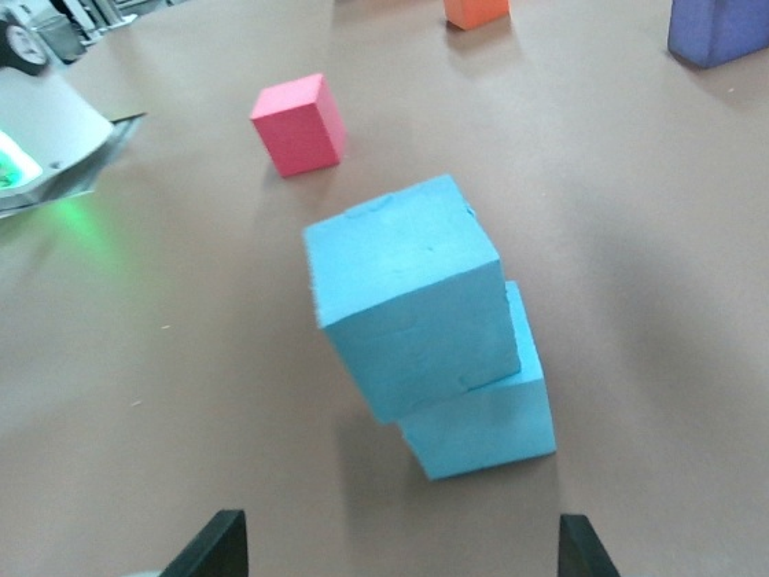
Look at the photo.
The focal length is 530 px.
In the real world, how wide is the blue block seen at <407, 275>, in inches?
2.4 in
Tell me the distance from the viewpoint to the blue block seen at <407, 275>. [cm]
17.6 cm
